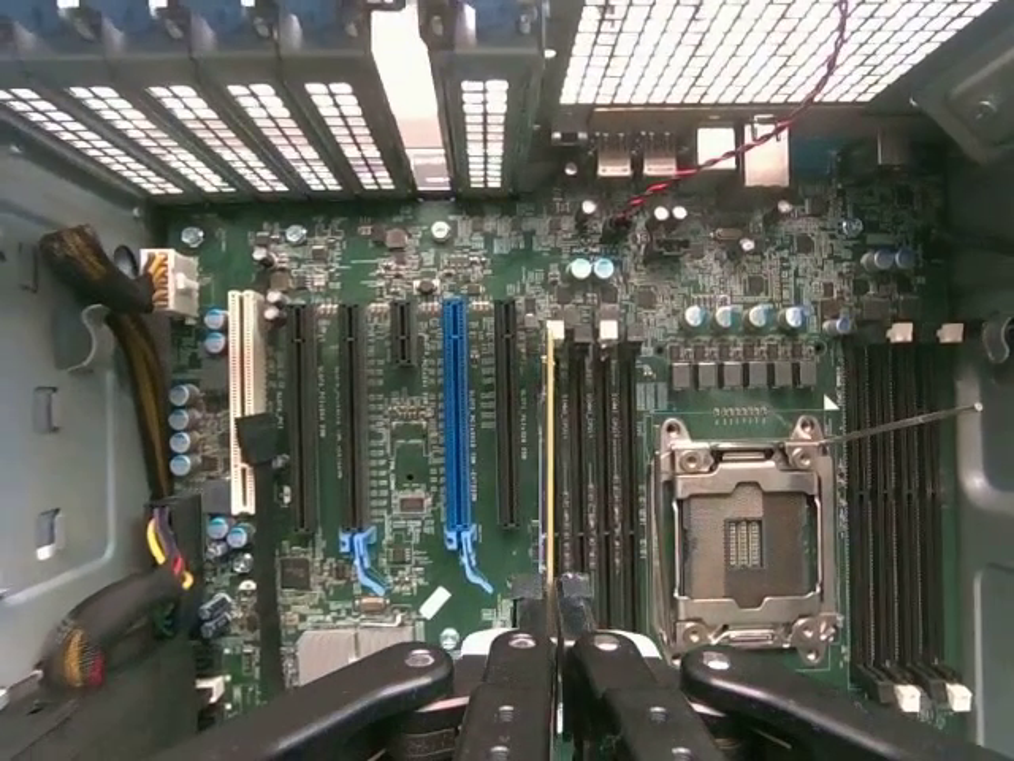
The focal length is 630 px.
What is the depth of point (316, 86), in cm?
16.0
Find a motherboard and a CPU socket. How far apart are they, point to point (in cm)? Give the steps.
Motherboard: at (460, 376), depth: about 24.2 cm
CPU socket: at (745, 531), depth: about 25.2 cm
Difference across the image: about 13.1 cm
Depth difference = 25.2 - 24.2 = 1.0 cm
Total distance = sqrt(difference across the image^2 + depth difference^2) = sqrt(13.1^2 + 1.0^2) = 13.1 cm
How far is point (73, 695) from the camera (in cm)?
17.4
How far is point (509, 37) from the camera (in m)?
0.14
